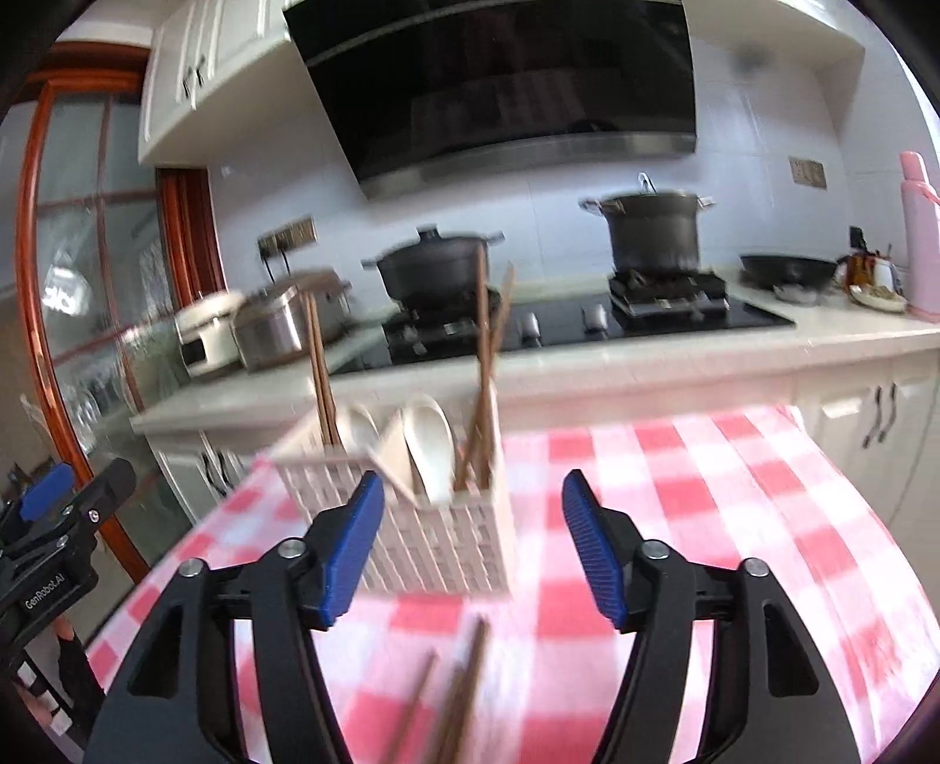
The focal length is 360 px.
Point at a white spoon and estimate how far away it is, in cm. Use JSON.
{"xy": [429, 439], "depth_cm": 26.4}
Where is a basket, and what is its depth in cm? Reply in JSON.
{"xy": [455, 548], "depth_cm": 22.5}
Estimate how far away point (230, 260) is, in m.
1.114
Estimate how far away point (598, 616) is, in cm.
21.1
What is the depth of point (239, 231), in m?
1.063
